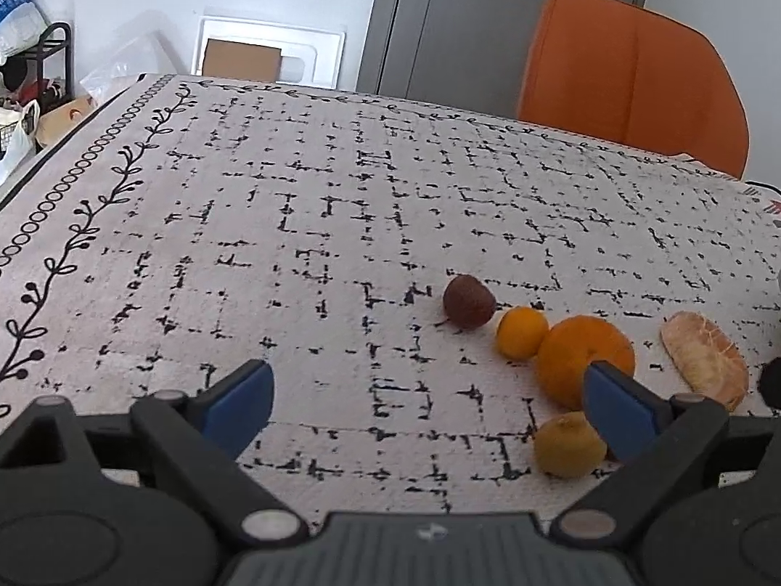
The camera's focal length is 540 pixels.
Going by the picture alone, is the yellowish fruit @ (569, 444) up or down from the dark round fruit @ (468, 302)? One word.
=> Down
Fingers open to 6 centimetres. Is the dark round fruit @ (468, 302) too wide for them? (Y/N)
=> N
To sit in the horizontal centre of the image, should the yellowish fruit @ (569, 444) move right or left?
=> Left
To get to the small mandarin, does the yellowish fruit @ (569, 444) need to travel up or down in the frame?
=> Up
